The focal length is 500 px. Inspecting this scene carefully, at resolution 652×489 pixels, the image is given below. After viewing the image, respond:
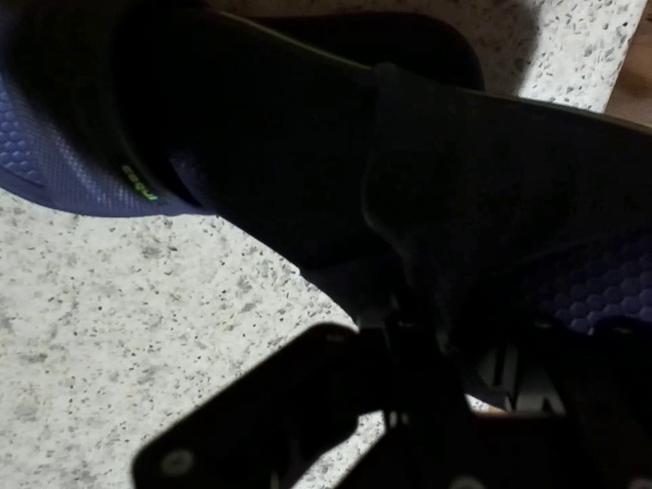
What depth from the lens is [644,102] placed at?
105.1 cm

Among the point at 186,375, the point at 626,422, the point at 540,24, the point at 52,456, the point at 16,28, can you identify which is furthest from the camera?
the point at 52,456

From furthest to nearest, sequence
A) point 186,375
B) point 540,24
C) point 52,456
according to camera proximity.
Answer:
1. point 52,456
2. point 186,375
3. point 540,24

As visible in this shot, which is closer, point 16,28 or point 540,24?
point 16,28

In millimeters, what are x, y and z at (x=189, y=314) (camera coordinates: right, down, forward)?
(-88, 46, 325)

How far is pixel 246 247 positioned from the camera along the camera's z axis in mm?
306

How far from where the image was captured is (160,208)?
0.790 ft

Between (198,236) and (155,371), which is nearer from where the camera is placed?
(198,236)

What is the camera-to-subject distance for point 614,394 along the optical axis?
0.293ft

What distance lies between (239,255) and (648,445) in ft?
0.835

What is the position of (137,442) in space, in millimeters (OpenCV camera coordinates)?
(-136, 144, 364)

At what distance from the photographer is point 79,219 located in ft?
1.008

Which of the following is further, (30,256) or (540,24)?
(30,256)

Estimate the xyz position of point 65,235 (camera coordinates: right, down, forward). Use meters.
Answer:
(-0.160, -0.006, 0.311)

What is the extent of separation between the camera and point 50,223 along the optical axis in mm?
309

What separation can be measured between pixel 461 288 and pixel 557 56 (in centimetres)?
17.0

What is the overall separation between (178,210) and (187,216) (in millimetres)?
60

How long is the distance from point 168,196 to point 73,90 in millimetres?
58

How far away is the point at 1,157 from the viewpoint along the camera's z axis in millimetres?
260

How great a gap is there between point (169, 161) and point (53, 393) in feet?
0.750

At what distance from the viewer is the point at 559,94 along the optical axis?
257 millimetres

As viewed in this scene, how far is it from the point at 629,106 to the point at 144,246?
111.2 cm

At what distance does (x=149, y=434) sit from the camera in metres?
0.361
